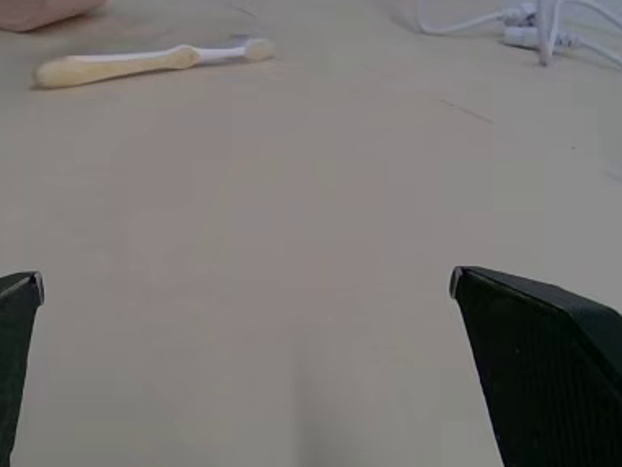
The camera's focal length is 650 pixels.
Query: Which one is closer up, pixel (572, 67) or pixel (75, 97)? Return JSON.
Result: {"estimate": "pixel (75, 97)"}
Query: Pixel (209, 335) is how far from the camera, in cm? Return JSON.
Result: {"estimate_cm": 18.5}
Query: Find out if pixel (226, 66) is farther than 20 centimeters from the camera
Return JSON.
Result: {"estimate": true}
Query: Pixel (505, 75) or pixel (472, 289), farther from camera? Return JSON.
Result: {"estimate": "pixel (505, 75)"}
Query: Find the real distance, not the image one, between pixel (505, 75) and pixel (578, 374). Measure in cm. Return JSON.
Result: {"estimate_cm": 46.7}
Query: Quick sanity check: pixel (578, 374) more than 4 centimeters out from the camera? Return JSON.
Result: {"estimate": true}
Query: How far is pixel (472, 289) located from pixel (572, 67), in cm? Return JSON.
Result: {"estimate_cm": 50.4}
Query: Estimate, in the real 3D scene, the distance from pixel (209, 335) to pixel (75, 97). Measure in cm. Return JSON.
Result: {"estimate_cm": 21.3}
